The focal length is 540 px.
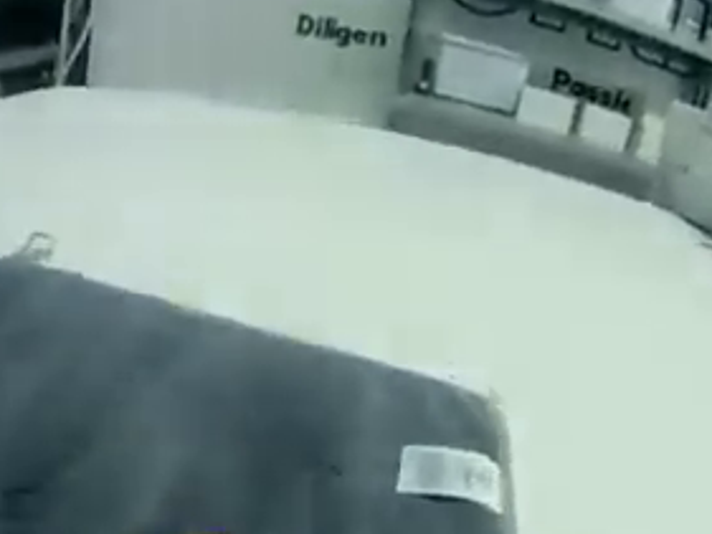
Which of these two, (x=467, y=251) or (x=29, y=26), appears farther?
(x=29, y=26)

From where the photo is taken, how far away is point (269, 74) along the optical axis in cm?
262.4

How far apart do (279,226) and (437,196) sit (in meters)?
0.259

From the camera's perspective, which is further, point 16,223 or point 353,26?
point 353,26

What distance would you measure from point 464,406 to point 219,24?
272.5cm

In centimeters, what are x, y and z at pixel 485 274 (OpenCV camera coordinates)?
(11.8, 0.6, 48.0)

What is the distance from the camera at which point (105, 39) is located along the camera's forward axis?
2511mm

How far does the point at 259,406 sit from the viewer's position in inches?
10.03

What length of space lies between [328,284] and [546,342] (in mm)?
172

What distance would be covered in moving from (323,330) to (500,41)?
2455 mm

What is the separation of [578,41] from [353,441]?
2.633m

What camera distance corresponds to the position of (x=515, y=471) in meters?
0.254

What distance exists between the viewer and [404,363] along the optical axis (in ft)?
1.067

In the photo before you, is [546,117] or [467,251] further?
[546,117]

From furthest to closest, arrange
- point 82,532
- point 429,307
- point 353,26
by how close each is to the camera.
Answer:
point 353,26 > point 429,307 > point 82,532

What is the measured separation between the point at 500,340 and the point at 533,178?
2.022 ft

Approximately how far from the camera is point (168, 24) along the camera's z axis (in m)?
2.513

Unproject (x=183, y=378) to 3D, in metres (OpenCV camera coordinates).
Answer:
(-0.088, 0.056, 0.261)

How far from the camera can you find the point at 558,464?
265mm

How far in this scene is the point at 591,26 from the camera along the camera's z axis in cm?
227.3

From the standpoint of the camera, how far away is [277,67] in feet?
8.544

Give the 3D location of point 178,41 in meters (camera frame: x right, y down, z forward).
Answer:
(-0.927, -1.206, 2.557)

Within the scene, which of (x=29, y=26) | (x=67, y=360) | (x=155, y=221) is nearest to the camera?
(x=67, y=360)
